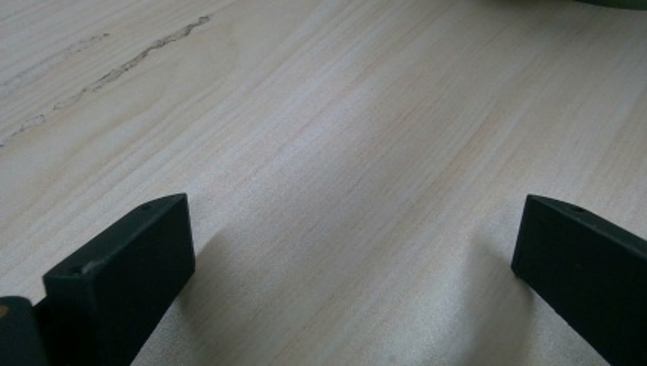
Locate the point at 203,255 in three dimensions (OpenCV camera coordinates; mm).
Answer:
(-37, 22, 102)

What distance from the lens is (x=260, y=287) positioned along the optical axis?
98mm

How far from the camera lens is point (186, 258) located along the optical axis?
0.269 ft

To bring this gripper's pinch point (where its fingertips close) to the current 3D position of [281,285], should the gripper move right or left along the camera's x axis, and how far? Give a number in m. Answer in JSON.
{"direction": "left", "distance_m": 0.022}

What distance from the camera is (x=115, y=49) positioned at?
0.140 m

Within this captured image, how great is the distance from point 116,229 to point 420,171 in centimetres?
9.0

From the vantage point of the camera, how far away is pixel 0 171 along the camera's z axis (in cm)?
11.5

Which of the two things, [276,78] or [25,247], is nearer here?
[25,247]

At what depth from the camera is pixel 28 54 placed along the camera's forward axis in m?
0.140

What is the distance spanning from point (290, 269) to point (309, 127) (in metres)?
0.052

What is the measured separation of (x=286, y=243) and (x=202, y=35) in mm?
101

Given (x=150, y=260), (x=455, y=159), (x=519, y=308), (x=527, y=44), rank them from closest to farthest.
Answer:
(x=150, y=260) → (x=519, y=308) → (x=455, y=159) → (x=527, y=44)

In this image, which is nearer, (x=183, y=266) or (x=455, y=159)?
(x=183, y=266)

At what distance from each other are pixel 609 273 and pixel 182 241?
3.55 inches

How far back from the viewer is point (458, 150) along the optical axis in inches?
4.65

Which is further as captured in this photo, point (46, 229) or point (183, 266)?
point (46, 229)

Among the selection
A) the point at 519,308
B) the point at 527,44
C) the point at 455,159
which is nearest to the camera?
the point at 519,308

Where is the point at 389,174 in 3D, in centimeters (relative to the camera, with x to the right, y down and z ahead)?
(2.3, -0.3, 11.4)

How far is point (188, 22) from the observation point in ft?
0.484

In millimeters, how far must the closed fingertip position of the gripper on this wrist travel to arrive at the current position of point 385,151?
23

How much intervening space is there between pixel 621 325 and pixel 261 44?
143 mm

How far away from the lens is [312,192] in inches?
4.36

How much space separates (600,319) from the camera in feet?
0.213

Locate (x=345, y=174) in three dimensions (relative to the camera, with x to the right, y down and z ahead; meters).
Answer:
(0.008, -0.003, 0.114)

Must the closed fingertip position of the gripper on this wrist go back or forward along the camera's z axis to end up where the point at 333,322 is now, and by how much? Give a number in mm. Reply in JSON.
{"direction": "back", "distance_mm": 20}

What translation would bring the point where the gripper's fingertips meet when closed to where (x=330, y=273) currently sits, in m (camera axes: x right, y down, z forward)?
(-0.008, 0.020, -0.014)

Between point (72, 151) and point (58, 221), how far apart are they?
1.06 inches
